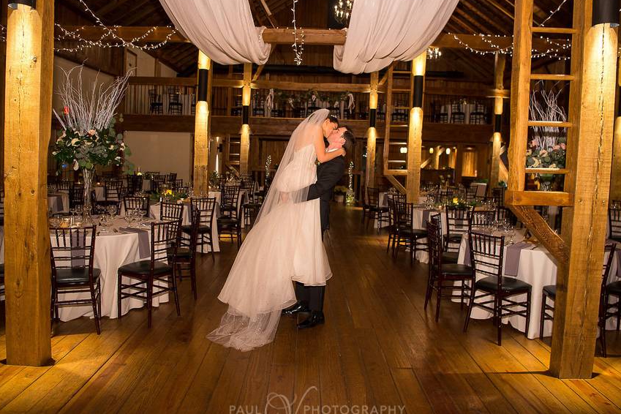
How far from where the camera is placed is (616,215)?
8043 millimetres

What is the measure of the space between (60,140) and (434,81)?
57.4ft

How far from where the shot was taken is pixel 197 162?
10120mm

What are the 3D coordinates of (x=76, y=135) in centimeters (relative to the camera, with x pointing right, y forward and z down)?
(-246, 561, -75)

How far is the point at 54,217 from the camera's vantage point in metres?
5.50

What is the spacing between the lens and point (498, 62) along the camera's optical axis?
14.9 meters

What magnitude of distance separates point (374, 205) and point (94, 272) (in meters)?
8.14

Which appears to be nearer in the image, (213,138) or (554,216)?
(554,216)

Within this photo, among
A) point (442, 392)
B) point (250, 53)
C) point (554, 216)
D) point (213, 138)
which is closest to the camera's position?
point (442, 392)

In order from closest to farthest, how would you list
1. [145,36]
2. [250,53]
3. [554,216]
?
[250,53]
[554,216]
[145,36]

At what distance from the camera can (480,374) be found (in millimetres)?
3714

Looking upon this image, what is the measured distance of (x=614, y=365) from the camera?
395 cm

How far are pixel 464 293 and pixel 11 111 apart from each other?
4.14 m

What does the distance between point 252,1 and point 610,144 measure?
15081 millimetres

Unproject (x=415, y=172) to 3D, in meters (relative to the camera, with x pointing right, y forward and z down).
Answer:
(1.93, 9.76, -0.63)

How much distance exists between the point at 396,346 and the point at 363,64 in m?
3.11

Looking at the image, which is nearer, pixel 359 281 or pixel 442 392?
pixel 442 392

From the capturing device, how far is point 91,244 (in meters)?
4.16

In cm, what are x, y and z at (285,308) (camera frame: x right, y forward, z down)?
(-21, 459, 87)

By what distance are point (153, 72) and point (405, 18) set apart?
1687 cm

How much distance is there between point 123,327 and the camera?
4.51 meters

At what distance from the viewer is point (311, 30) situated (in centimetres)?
770

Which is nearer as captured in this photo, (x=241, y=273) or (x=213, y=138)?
(x=241, y=273)
